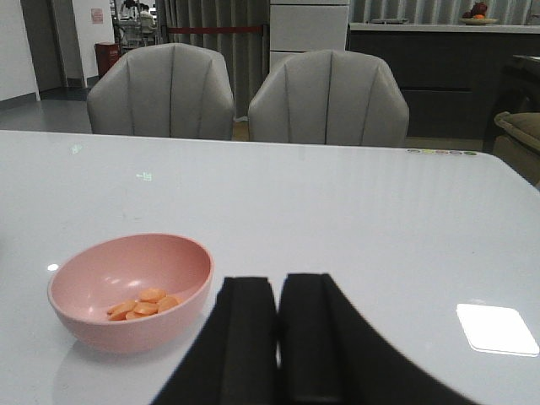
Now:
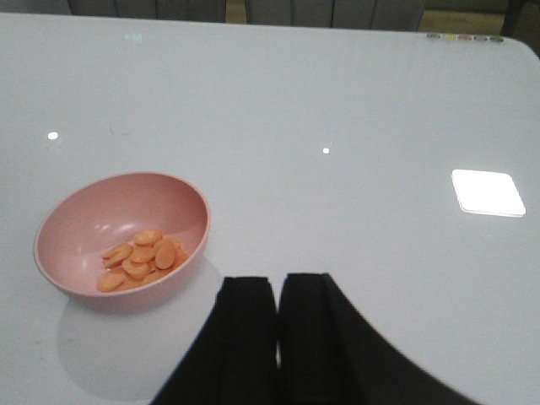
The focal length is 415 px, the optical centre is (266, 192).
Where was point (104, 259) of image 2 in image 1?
[108, 314]
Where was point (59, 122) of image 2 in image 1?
[76, 210]
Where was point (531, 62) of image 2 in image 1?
[503, 170]
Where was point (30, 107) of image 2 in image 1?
[51, 198]
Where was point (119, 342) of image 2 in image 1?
[116, 388]
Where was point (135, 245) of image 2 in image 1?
[139, 300]
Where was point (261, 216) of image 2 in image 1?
hidden
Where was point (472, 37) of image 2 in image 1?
[448, 152]
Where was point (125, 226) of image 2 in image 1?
[132, 282]
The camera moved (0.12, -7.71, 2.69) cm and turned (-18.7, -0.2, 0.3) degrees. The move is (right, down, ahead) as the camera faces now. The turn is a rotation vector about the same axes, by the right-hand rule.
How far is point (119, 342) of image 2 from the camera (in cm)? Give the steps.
In image 1: (116, 388)
Lens distortion: small
Corrected for the turn = (116, 388) rotated by (18.7, 0.2, -0.3) degrees = (132, 240)
Parallax in y = 240 - 342 = -102 px
Pixels from centre = 240 - 192 = 48 px
Depth = (focal length * move down - pixels from centre * move ahead) / parallax = (415 * (-7.71) - 48 * 2.69) / (-102) = (-3199.65 - 129.12) / (-102) = -3328.77 / (-102) = 32.6 cm
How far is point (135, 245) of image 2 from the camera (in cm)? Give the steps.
In image 1: (139, 300)
Lens distortion: small
Corrected for the turn = (139, 300) rotated by (18.7, 0.2, -0.3) degrees = (145, 163)
Parallax in y = 163 - 245 = -82 px
Pixels from centre = 163 - 192 = -29 px
Depth = (focal length * move down - pixels from centre * move ahead) / parallax = (415 * (-7.71) - (-29) * 2.69) / (-82) = (-3199.65 - (-78.01)) / (-82) = -3121.64 / (-82) = 38.1 cm
